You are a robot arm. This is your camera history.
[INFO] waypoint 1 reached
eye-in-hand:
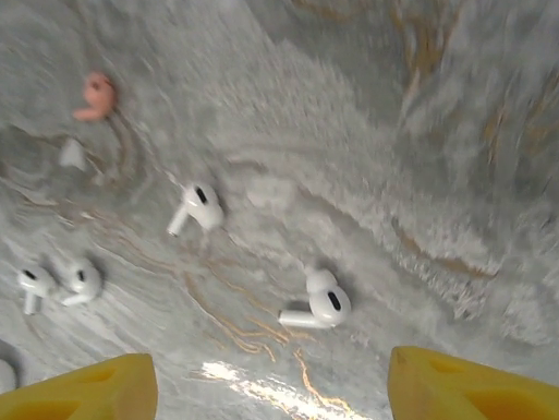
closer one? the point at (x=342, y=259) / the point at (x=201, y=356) the point at (x=342, y=259)
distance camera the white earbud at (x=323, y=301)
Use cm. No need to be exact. 16 cm
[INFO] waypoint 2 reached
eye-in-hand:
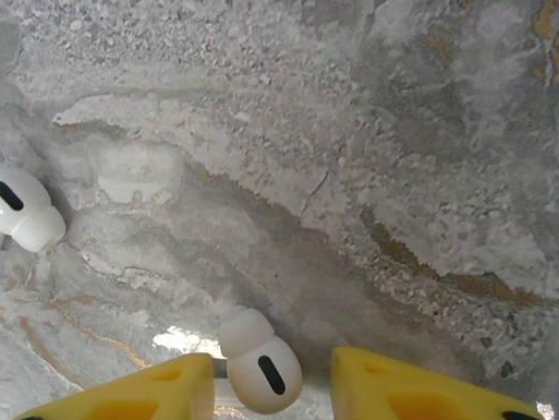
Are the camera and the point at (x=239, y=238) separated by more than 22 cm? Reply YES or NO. NO
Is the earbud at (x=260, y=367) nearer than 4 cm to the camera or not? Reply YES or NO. NO
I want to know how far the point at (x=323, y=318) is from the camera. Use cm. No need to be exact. 10 cm
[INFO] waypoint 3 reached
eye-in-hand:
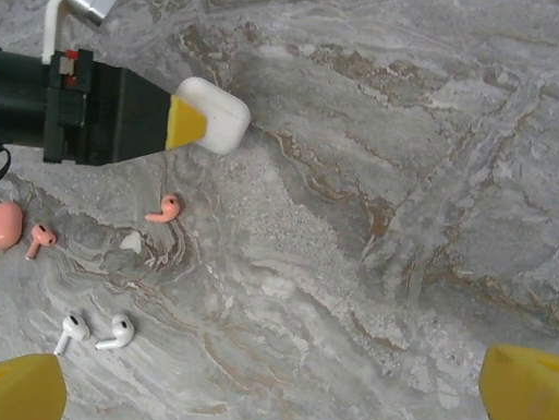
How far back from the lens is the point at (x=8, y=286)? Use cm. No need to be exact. 37 cm
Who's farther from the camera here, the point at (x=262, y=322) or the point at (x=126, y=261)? the point at (x=126, y=261)
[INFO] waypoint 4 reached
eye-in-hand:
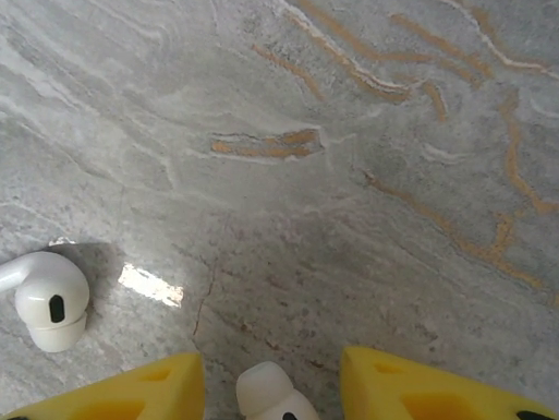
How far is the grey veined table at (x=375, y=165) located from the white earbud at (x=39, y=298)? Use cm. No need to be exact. 8 cm
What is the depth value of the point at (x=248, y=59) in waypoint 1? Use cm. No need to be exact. 19 cm
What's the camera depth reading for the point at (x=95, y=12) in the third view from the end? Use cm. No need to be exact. 10 cm
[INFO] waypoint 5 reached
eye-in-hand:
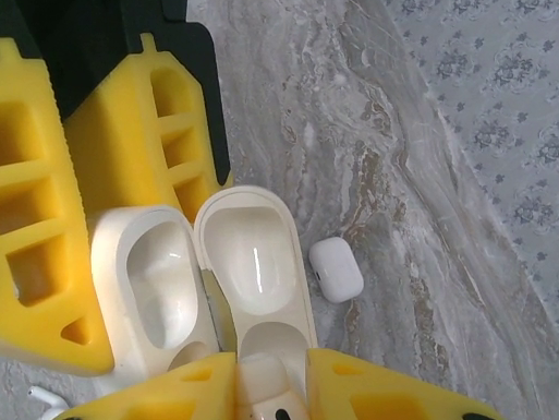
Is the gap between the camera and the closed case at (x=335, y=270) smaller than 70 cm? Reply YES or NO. YES
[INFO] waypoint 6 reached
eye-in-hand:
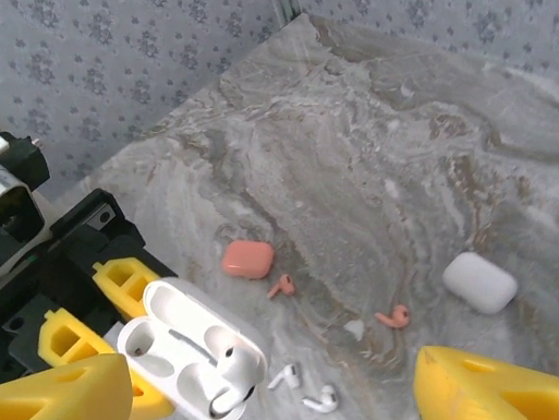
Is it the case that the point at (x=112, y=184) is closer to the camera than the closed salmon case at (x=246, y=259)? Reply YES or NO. NO
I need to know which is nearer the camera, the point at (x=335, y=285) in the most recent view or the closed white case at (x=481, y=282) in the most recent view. the closed white case at (x=481, y=282) in the most recent view
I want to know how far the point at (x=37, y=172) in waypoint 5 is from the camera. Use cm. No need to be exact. 7 cm
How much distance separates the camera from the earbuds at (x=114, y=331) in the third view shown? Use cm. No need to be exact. 31 cm
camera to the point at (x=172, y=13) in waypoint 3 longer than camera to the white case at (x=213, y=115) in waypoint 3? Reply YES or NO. YES
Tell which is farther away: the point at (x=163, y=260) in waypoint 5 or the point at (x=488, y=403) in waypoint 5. the point at (x=488, y=403) in waypoint 5
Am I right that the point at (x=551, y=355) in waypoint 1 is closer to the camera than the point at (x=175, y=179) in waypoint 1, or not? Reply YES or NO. YES
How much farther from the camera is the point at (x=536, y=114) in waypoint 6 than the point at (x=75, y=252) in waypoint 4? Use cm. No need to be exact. 41 cm
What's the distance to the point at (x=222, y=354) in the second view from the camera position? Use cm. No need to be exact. 10 cm
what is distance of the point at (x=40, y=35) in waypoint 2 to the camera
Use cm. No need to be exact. 10 cm
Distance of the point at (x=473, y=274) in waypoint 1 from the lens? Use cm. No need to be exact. 15 cm
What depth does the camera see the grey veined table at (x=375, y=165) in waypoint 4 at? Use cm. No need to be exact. 9 cm
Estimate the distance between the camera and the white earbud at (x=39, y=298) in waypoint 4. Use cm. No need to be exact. 9 cm
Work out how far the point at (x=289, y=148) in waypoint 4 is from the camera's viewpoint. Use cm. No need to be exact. 9 cm
